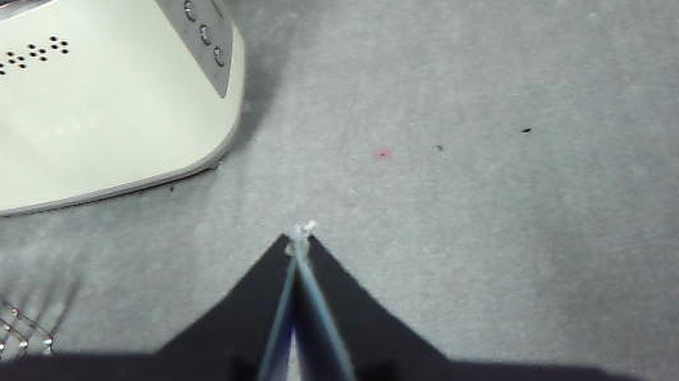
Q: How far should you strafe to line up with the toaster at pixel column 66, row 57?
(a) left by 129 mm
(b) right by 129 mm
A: a
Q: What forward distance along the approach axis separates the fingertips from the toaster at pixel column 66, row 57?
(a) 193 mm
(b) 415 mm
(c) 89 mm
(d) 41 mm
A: a
